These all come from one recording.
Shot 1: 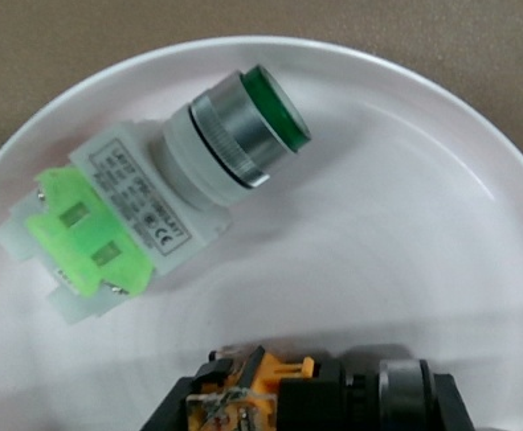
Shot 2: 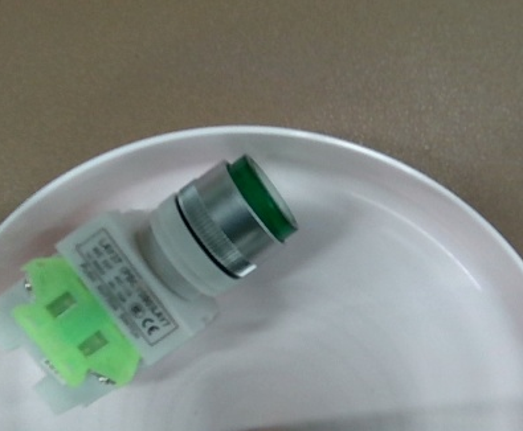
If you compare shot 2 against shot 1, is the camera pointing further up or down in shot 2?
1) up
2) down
1) up
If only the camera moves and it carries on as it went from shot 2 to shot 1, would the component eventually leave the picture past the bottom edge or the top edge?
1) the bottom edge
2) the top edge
2) the top edge
